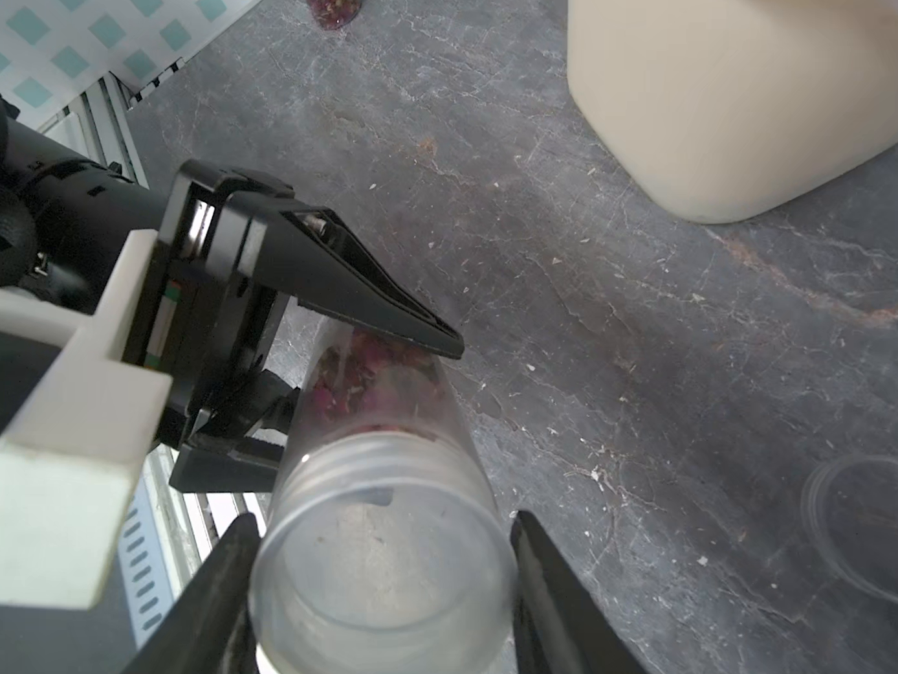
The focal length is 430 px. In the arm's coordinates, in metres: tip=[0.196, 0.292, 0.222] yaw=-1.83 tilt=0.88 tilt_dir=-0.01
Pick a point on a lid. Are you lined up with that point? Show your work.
Lid: at (382, 577)
Where the gripper would land if lowered straight down: (390, 550)
Offset right in the picture ~ 0.001 m
Offset up in the picture ~ -0.004 m
Picture right, in the arm's axes = (cos(yaw), sin(yaw)) = (cos(-1.83), sin(-1.83)) = (-0.256, -0.967)
Picture up, in the arm's axes = (-sin(yaw), cos(yaw)) = (0.967, -0.256)
Move = offset right * picture right + offset up * picture up = 0.001 * (-0.256, -0.967) + (-0.004) * (0.967, -0.256) = (-0.004, 0.000) m
Target = tip + move = (0.196, 0.292) + (-0.004, 0.000) = (0.192, 0.292) m
Distance to move = sqrt((-0.004)**2 + 0.000**2) = 0.004 m
Lined up (within 0.02 m)? 0.004 < 0.02, so yes
